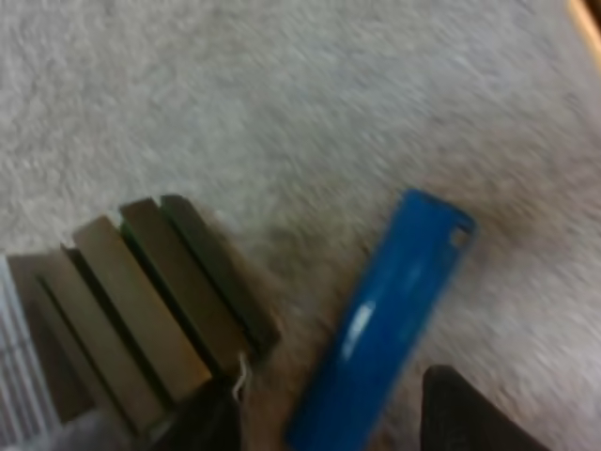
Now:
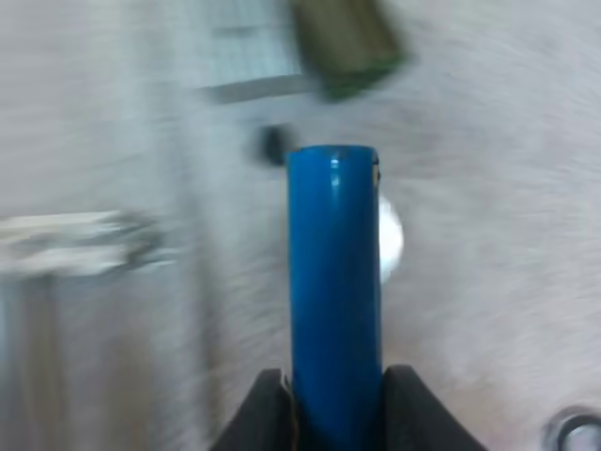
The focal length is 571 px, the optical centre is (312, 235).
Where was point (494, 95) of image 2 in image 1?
[464, 315]
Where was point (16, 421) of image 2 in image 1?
out of view
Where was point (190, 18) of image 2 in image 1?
out of view
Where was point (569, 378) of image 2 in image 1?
out of view
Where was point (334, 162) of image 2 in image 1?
moved
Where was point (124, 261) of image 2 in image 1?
out of view
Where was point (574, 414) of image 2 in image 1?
out of view
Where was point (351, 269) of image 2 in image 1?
moved
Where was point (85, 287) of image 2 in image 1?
out of view
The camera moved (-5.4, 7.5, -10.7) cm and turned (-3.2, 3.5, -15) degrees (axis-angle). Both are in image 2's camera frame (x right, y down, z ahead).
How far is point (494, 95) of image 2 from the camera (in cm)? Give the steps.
Match in image 1: (464, 315)
Lens distortion: small
Corrected for the turn = (464, 315) rotated by (3.2, -3.5, 15) degrees = (405, 313)
Shift in y = 313 - 95 = 218 px
Pixels from centre = 313 - 235 = 78 px
Depth = (focal length · move down - pixels from centre · move ahead) / shift = (571 · 7.5 - 78 · (-10.7)) / 218 = (4282.5 - (-834.6)) / 218 = 5117.1 / 218 = 23.5 cm
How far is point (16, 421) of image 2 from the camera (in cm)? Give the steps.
Match in image 1: out of view, so can't triangulate
Depth by eye ≈ 23.3 cm
